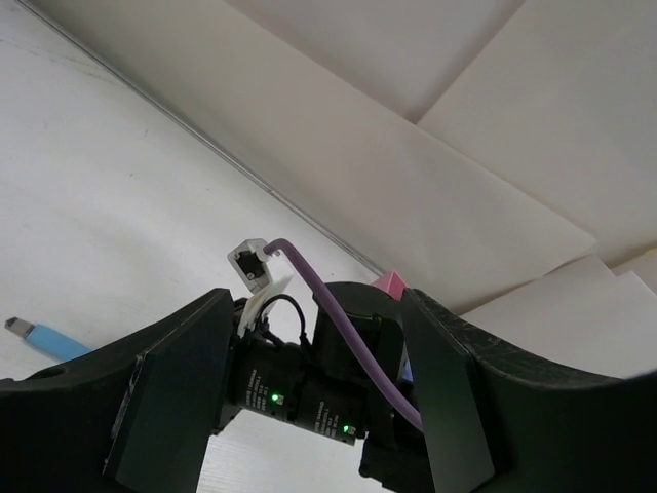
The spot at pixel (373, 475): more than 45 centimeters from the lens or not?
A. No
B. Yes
A. No
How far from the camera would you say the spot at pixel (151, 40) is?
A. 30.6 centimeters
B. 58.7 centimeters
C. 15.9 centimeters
B. 58.7 centimeters
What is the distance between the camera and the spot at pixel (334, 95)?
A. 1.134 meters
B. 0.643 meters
B. 0.643 meters
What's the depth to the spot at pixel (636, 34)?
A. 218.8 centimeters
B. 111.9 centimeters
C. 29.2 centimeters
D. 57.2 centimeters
D. 57.2 centimeters
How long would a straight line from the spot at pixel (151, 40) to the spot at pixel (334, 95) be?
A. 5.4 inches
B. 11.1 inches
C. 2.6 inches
B. 11.1 inches
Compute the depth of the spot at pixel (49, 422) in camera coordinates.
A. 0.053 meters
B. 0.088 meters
A. 0.053 meters
